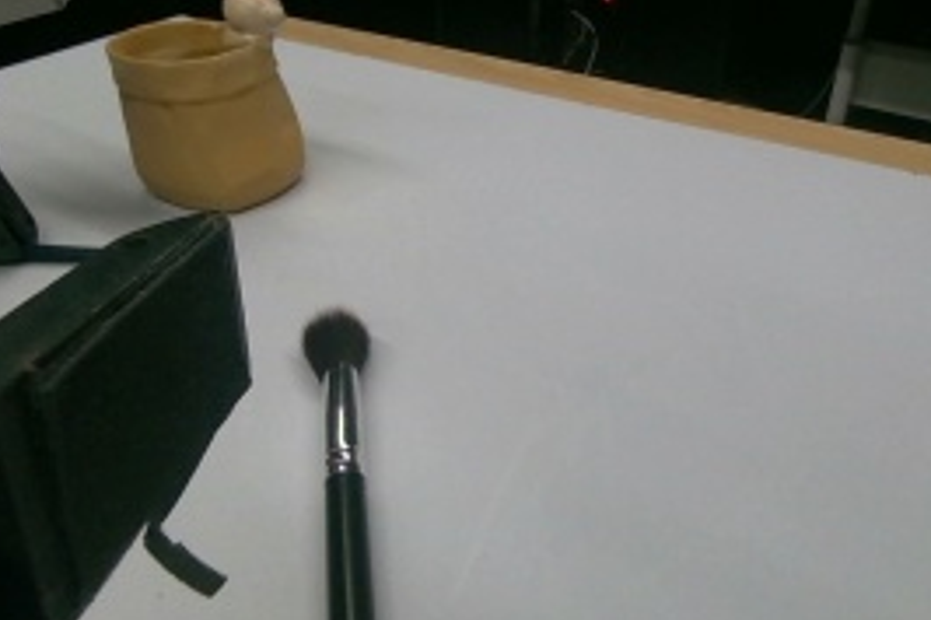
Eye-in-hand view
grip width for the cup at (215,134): 7.6 centimeters
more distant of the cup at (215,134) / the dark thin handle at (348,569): The cup
